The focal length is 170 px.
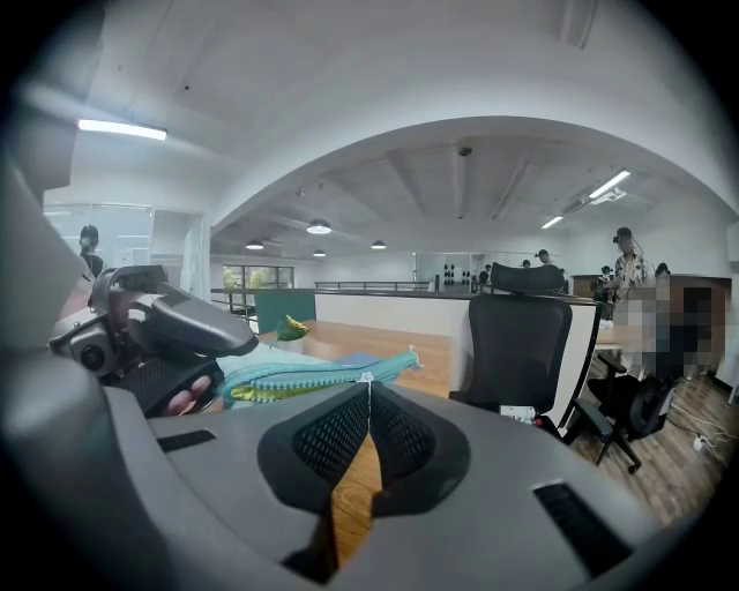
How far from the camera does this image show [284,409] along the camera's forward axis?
0.068m

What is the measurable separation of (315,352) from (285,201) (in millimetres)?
4301

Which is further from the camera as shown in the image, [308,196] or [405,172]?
[308,196]

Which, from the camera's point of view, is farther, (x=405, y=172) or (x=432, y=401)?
(x=405, y=172)

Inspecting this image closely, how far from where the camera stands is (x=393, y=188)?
3.851 metres

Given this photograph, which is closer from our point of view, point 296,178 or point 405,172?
point 296,178

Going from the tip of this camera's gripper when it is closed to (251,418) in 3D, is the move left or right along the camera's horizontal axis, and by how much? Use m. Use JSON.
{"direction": "left", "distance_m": 0.045}

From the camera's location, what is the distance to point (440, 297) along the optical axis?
0.903 metres

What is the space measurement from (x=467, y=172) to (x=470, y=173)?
9.0cm

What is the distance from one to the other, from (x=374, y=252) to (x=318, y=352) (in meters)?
5.760

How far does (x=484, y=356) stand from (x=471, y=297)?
0.980 ft

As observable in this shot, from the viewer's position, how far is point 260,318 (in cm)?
140.1

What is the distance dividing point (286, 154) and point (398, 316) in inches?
77.41

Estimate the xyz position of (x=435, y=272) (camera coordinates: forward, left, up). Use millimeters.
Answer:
(5931, -2247, 820)

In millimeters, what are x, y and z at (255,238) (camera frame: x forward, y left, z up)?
(5051, 3905, 1939)

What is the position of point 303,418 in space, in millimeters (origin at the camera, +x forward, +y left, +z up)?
(63, 30, -52)

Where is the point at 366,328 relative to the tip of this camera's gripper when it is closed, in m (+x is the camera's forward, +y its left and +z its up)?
(0.964, 0.029, -0.148)

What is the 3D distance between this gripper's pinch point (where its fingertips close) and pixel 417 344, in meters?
0.764

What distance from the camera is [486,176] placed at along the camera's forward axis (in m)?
2.884

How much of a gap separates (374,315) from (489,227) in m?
5.711

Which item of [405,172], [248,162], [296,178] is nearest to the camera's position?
[296,178]

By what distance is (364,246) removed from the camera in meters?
6.092

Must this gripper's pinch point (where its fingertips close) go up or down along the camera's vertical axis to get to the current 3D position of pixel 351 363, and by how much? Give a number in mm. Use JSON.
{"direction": "down", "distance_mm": 197}

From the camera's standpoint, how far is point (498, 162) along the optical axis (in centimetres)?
236.8

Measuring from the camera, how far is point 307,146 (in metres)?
1.297

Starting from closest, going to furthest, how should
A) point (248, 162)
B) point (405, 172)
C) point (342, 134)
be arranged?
point (342, 134) < point (248, 162) < point (405, 172)

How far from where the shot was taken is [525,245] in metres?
4.321
